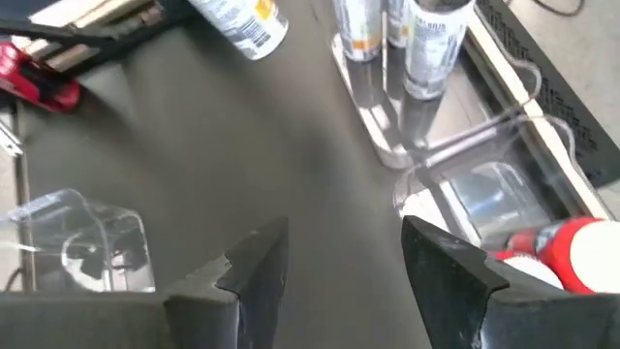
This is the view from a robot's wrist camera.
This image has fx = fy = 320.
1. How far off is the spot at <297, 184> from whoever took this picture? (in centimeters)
43 centimeters
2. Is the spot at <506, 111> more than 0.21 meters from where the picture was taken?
Yes
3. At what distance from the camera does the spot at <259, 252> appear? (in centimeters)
8 centimeters
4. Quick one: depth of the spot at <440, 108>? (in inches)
16 inches
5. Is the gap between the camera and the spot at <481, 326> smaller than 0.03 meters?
No
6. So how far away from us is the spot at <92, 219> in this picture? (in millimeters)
480 millimeters
